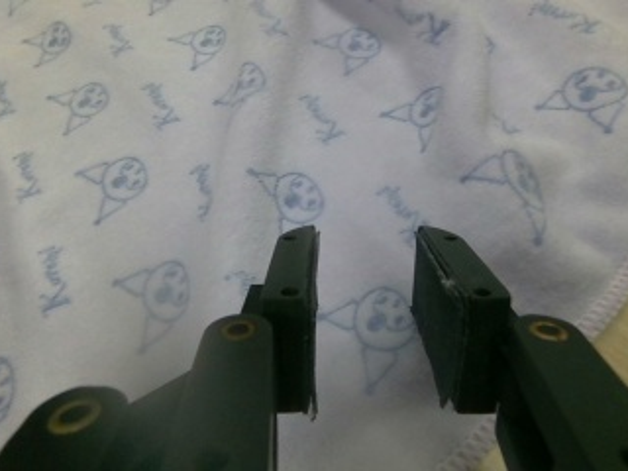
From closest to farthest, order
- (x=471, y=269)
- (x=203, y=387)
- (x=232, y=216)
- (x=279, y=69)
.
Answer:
(x=203, y=387), (x=471, y=269), (x=232, y=216), (x=279, y=69)

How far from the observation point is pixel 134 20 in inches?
8.40

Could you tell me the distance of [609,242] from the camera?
128 millimetres

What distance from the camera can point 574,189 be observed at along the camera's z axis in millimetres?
139

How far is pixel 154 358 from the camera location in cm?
11.9

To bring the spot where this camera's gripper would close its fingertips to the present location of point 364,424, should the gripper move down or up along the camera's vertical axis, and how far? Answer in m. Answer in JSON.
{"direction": "down", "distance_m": 0.046}

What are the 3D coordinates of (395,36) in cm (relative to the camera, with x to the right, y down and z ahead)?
(3.5, -8.5, 18.0)

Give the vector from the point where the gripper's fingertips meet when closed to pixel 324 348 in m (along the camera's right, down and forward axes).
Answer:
(-0.010, 0.027, 0.015)

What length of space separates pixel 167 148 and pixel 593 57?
17.0 cm

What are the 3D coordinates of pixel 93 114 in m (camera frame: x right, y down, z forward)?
(-0.095, -0.052, 0.187)

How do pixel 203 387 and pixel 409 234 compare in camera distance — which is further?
pixel 409 234

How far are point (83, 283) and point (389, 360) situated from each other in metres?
0.106

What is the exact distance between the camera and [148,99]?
0.186 metres

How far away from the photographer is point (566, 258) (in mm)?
128

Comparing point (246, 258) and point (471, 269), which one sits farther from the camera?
point (246, 258)

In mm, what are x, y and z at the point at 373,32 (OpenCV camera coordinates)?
(26, -88, 184)

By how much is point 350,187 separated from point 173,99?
8.9cm

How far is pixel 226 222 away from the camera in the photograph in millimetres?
147

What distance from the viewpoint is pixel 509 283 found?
122 millimetres

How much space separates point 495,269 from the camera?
0.120 m

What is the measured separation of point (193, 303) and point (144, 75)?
12.0cm

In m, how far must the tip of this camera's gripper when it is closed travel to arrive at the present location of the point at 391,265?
0.014

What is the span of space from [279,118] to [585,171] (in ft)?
0.370

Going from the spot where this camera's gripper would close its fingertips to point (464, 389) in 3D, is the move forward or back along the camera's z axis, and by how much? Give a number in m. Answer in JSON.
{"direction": "back", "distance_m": 0.036}

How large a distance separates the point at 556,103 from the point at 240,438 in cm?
16.2

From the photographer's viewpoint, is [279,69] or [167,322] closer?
[167,322]

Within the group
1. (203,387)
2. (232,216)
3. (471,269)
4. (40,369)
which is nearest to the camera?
(203,387)
